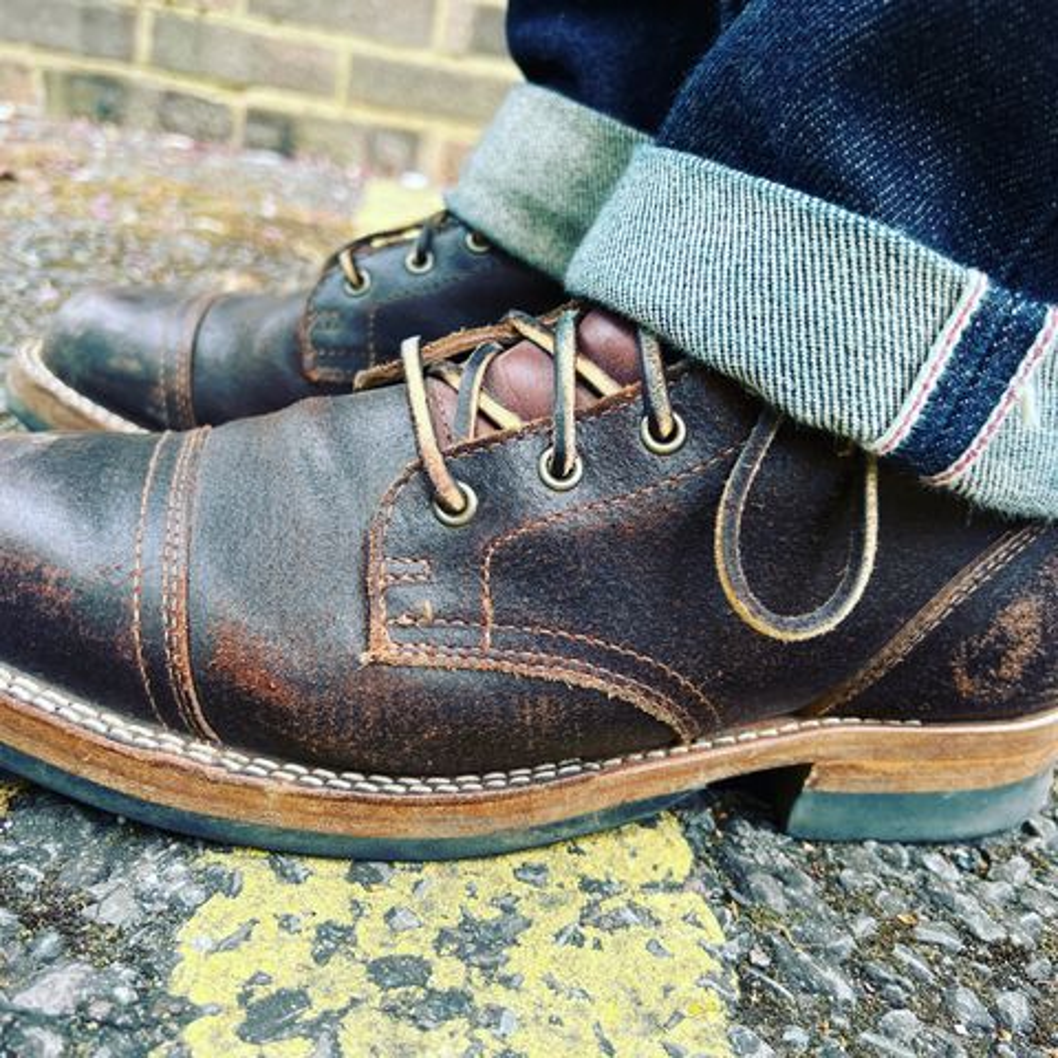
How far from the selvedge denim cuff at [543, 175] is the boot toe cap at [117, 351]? 16.5 centimeters
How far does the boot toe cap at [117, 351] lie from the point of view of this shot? 62.8 centimeters
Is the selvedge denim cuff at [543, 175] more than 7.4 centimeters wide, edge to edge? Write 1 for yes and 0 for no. 0
